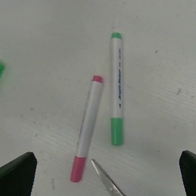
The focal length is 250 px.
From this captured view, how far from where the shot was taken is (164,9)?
0.280 m

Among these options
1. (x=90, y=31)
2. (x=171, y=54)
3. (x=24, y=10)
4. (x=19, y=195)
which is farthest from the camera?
(x=24, y=10)

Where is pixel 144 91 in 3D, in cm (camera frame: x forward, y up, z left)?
(27.9, 0.7, -5.1)

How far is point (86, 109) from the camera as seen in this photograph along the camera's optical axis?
29.2 centimetres

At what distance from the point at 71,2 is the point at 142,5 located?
0.266ft

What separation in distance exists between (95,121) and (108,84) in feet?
0.145

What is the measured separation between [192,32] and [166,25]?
0.030 metres

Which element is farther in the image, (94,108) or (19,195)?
(94,108)

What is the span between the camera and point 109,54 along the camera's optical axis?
0.290 meters

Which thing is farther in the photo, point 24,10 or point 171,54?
point 24,10

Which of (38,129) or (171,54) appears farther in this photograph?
(38,129)

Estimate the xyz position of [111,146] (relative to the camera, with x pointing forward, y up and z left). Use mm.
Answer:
(283, -55, -15)

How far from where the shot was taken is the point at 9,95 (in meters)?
0.315

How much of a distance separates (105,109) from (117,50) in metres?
0.067

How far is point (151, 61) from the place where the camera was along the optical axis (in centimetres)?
27.9

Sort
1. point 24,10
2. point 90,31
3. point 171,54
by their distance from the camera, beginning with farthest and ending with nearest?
point 24,10, point 90,31, point 171,54

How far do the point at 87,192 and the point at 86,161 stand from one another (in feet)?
0.119

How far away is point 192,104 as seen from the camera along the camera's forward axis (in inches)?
10.49

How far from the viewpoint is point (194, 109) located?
0.872ft

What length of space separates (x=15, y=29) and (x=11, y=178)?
0.247 metres

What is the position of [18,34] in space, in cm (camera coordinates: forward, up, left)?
(31.7, 7.6, 9.6)

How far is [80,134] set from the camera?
292 millimetres

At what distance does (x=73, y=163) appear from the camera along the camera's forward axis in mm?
287
